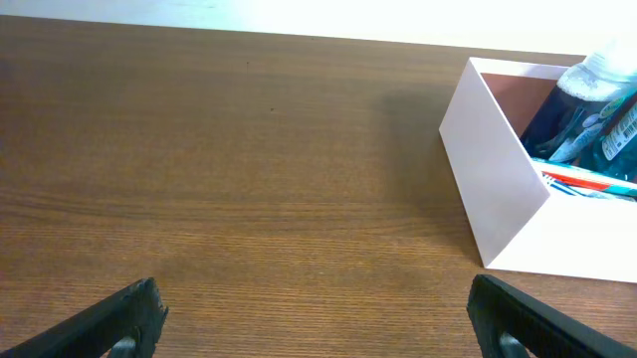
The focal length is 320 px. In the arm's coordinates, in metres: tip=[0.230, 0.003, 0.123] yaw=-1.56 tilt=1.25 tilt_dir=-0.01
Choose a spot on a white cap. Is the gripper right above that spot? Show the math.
White cap: at (611, 63)
Where the gripper would land: below the image
Offset right in the image ≈ 0.253 m
Offset up in the image ≈ 0.225 m
Image right, in the arm's axes = (cos(yaw), sin(yaw)) = (cos(-1.56), sin(-1.56)) = (0.011, -1.000)
Image up, in the arm's axes = (-sin(yaw), cos(yaw)) = (1.000, 0.011)
Move = offset right * image right + offset up * image up = 0.253 * (0.011, -1.000) + 0.225 * (1.000, 0.011) = (0.228, -0.251) m
Target = tip + move = (0.230, 0.003) + (0.228, -0.251) = (0.458, -0.248) m
Length of the move = sqrt(0.228^2 + (-0.251)^2) = 0.339 m
Lined up (within 0.02 m)? 0.339 >= 0.02, so no
